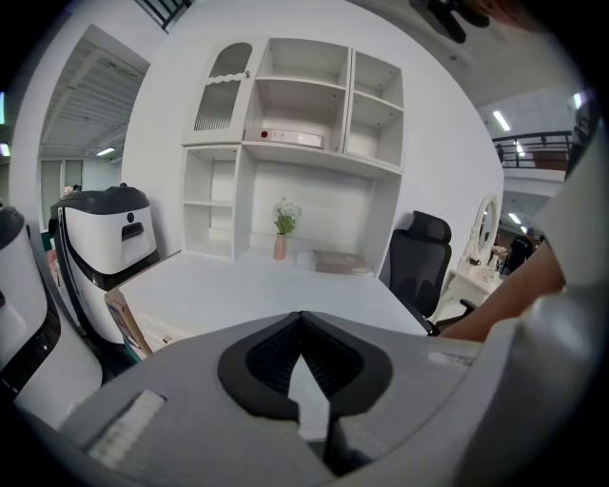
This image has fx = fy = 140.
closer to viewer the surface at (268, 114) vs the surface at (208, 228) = the surface at (268, 114)
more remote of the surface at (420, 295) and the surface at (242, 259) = the surface at (420, 295)
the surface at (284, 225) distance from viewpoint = 68 centimeters
